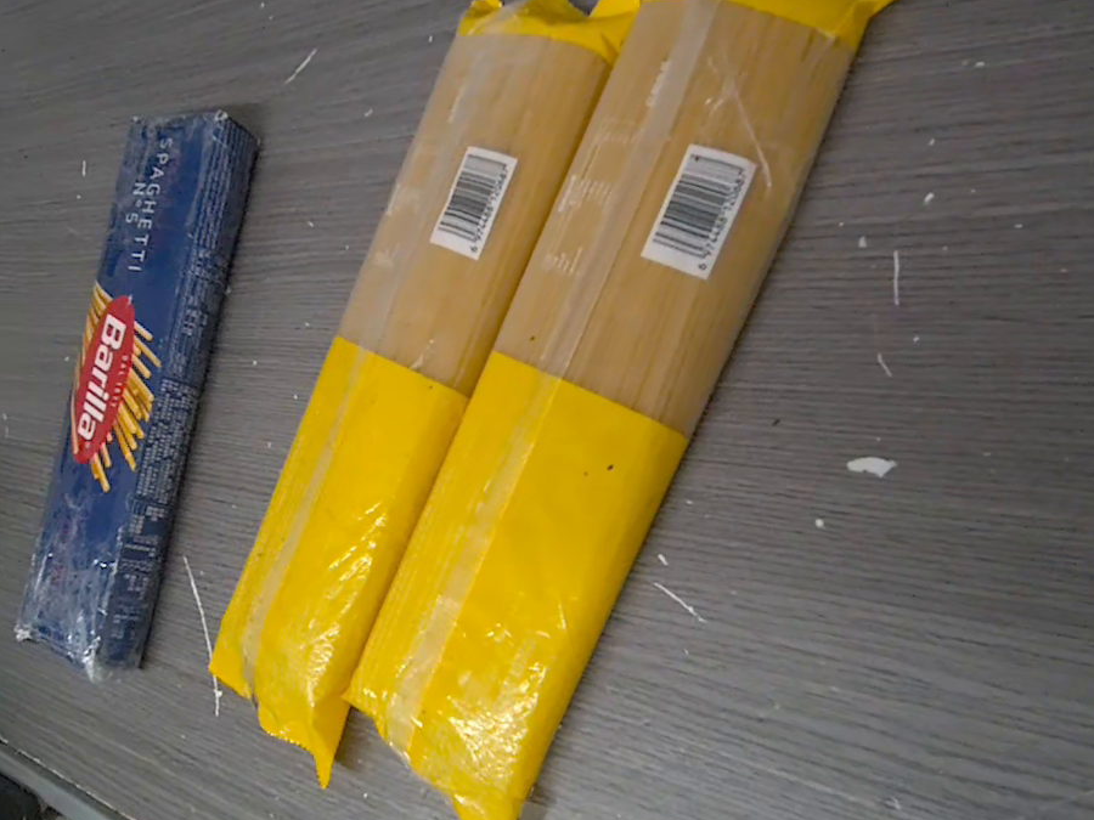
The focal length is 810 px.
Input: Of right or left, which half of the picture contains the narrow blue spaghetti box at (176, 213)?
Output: Left.
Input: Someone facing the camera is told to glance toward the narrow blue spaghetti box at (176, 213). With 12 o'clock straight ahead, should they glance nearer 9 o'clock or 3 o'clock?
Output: 3 o'clock.
